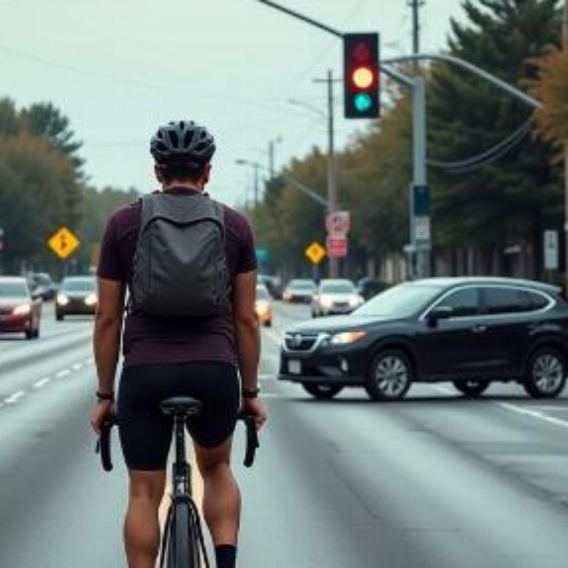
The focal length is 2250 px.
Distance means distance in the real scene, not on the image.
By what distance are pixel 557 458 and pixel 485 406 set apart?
341 inches

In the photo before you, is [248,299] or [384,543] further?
[384,543]

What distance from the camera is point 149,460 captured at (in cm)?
736

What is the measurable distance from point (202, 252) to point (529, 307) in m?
22.9

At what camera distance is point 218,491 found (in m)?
7.51

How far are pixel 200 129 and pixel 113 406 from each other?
3.26 feet

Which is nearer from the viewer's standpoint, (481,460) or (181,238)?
(181,238)

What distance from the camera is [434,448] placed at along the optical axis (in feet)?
67.6

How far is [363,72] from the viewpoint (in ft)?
119

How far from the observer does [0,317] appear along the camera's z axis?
5848cm

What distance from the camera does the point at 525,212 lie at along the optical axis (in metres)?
80.4

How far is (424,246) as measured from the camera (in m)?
51.1

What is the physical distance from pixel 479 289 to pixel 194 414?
74.0ft

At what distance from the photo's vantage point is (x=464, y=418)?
25.4 m

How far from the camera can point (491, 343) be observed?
29.4 meters

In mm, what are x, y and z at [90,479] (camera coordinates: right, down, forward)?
(-1447, 1463, 16759)

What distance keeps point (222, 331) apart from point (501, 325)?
22.3m

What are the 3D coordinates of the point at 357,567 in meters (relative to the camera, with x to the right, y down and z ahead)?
(0.38, 1.46, 11.67)

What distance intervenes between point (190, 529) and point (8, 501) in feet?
26.0

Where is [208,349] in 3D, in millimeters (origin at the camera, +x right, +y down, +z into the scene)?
(-244, 212, 7323)

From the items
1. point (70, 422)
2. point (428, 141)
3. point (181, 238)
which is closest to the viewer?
point (181, 238)

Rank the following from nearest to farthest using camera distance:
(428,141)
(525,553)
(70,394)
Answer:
1. (525,553)
2. (70,394)
3. (428,141)

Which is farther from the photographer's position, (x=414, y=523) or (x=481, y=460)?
(x=481, y=460)
